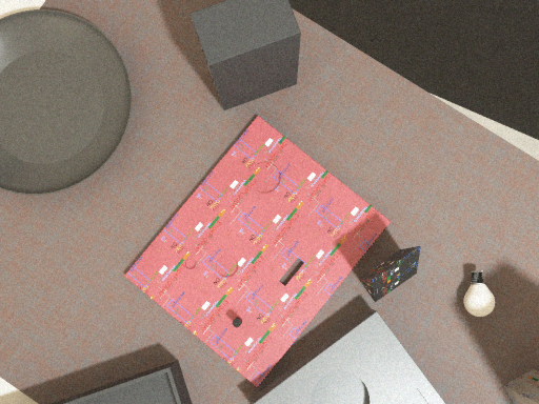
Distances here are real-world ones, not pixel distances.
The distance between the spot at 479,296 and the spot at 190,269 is 26.2 centimeters.
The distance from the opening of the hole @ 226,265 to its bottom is 0.4 centimeters.
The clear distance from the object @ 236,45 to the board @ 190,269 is 1.7 centimeters.
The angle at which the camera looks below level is 84°.
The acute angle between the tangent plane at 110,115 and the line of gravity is 64°.
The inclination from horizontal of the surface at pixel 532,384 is 90°.
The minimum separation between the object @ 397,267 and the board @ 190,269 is 1.0 centimeters.
